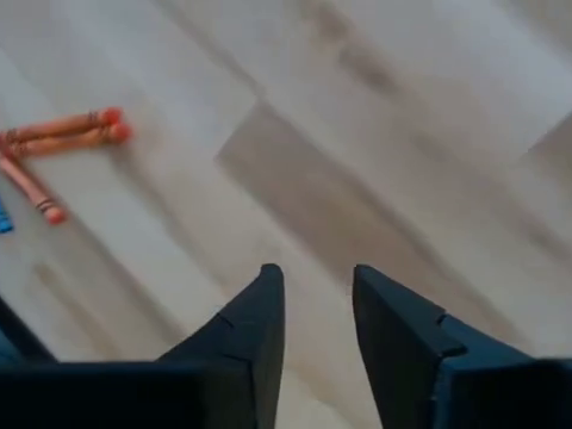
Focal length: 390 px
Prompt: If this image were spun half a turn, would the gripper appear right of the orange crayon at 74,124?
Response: no

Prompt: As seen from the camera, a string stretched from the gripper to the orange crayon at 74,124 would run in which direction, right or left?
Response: left

